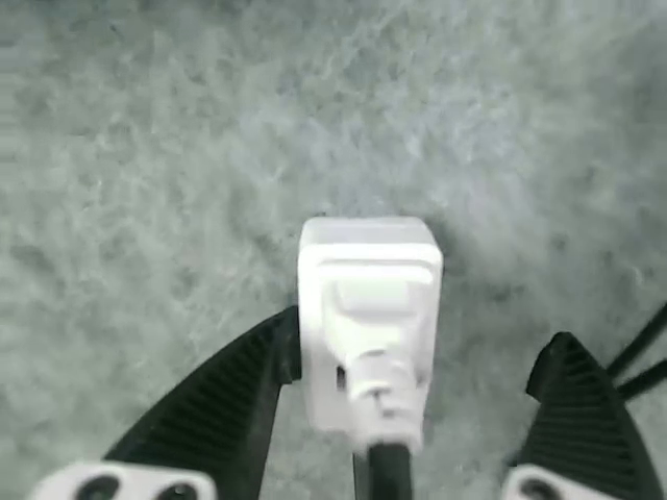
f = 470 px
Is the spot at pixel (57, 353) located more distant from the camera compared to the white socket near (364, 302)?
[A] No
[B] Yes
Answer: [B] Yes
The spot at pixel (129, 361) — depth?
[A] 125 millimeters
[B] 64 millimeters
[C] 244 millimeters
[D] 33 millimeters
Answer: [A] 125 millimeters
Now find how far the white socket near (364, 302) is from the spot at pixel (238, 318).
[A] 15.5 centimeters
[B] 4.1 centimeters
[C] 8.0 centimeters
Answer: [B] 4.1 centimeters
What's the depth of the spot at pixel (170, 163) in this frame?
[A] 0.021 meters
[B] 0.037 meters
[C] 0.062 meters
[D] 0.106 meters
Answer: [D] 0.106 meters
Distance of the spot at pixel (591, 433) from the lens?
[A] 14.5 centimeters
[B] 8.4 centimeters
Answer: [B] 8.4 centimeters
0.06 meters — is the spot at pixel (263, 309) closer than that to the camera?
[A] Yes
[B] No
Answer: [B] No
